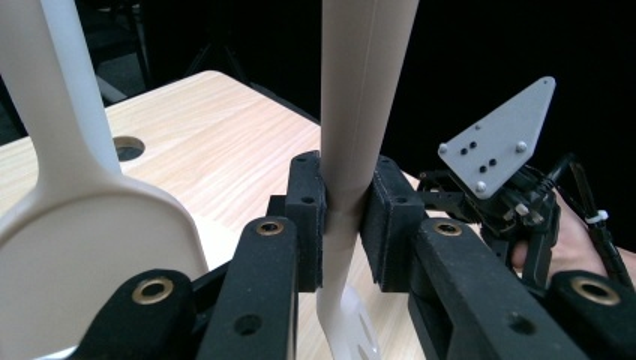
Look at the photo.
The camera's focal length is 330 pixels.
i need the depth for the broad utensil at 90,233
(1) 14.7 centimetres
(2) 30.1 centimetres
(1)
Tell me the distance between the camera and the point at 401,306.
(1) 21.1 centimetres
(2) 34.4 centimetres
(2)
Find the distance between the point at 395,35 and the broad utensil at 90,233.
(1) 32.7 centimetres
(2) 15.5 centimetres
(3) 69.1 centimetres
(4) 146.0 centimetres
(2)
